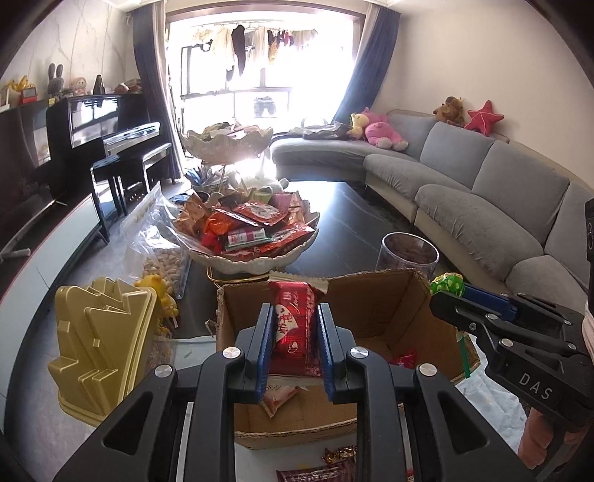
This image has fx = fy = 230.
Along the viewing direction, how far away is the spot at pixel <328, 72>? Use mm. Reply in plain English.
About 2609 mm.
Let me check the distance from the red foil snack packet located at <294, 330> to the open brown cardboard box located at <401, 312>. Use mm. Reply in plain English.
It's about 233 mm.
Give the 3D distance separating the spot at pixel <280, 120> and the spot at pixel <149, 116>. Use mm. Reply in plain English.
It's about 2349 mm.
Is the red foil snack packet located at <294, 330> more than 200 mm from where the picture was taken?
no
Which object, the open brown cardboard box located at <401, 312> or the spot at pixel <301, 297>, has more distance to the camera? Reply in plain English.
The open brown cardboard box located at <401, 312> is deeper.
